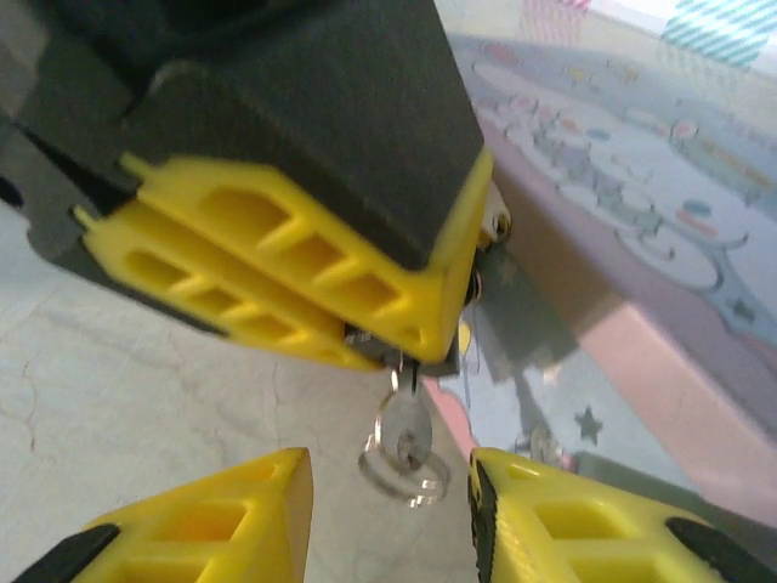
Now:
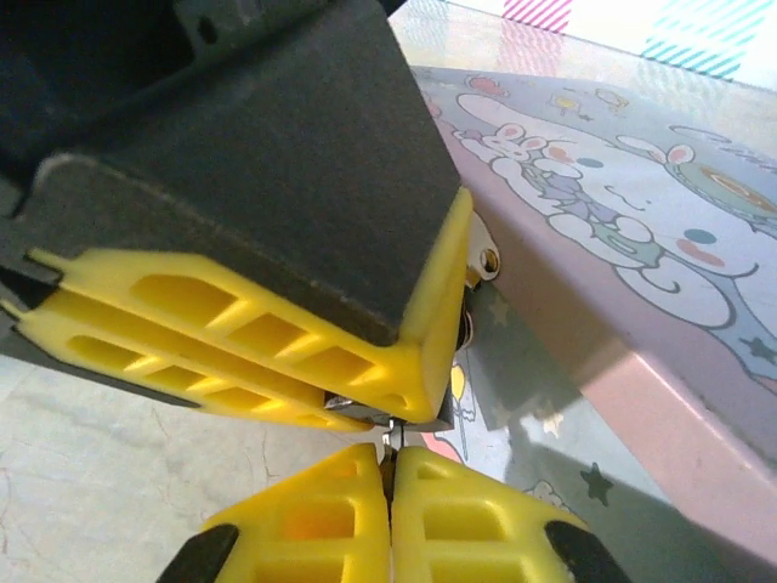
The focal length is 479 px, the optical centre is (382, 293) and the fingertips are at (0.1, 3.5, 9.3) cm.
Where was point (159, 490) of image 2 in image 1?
[175, 406]
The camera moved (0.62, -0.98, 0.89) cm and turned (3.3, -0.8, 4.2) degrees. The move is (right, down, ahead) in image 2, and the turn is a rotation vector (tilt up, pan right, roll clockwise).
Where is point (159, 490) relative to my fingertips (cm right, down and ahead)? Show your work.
Same point in image 1: (175, 406)
Lens distortion: small
Corrected for the turn = (175, 406) rotated by (-3.3, 0.8, -4.2) degrees = (190, 450)
Parallax in y = 450 - 490 = -40 px
Pixels from centre = 450 - 293 = 157 px
Depth = (focal length * move down - pixels from centre * move ahead) / parallax = (479 * (-0.98) - 157 * 0.89) / (-40) = (-469.42 - 139.73) / (-40) = -609.15 / (-40) = 15.2 cm
Right of the camera = (x - centre x) * depth / focal length = (159 - 382) * 15.2 / 479 = -7.1 cm
Down from the camera = (y - centre y) * depth / focal length = (490 - 293) * 15.2 / 479 = 6.3 cm
From the fingertips = (right, down, depth) - fingertips = (-7.1, 6.3, 15.2) - (0.1, 3.5, 9.3) = (-7.2, 2.8, 5.9) cm
Is that point where the fingertips would close? no
